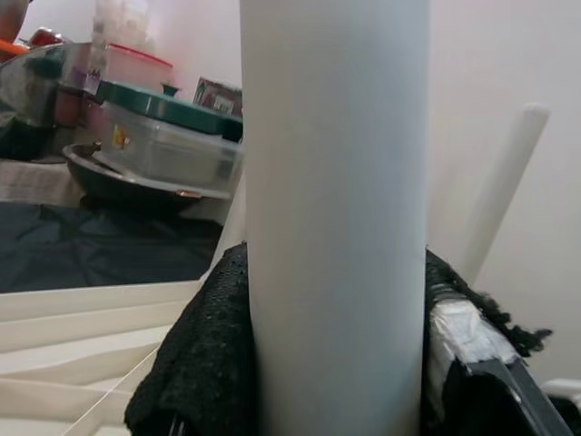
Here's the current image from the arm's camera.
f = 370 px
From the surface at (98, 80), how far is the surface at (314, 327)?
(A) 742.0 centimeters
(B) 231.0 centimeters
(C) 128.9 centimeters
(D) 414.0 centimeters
(C) 128.9 centimeters
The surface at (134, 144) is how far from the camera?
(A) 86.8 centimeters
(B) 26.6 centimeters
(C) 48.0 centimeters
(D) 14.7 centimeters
(A) 86.8 centimeters
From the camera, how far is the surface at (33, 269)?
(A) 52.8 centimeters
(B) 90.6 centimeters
(A) 52.8 centimeters
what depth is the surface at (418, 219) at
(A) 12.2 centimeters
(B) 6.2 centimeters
(B) 6.2 centimeters
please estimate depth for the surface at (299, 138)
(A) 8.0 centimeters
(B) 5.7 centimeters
(B) 5.7 centimeters
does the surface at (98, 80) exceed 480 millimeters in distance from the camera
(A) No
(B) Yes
(B) Yes
